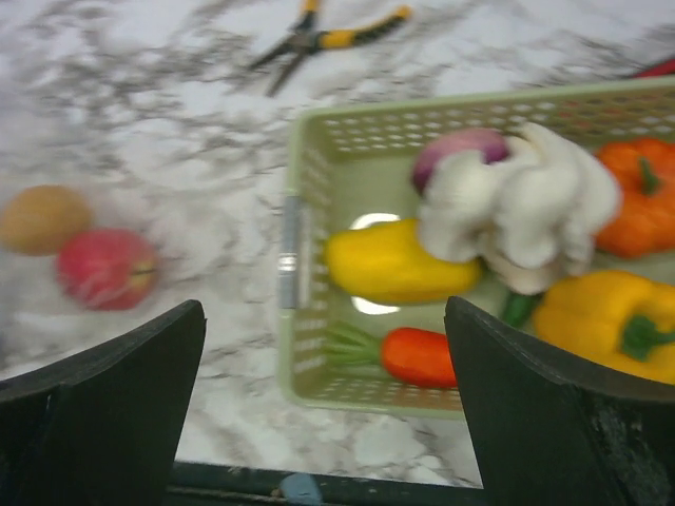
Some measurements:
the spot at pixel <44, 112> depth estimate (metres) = 0.479
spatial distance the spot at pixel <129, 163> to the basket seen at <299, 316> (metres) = 0.281
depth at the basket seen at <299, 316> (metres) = 0.296
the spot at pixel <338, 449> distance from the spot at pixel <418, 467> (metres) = 0.067
